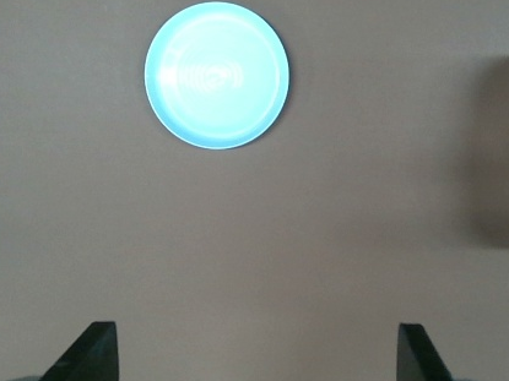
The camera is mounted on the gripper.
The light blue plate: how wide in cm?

about 18.5 cm

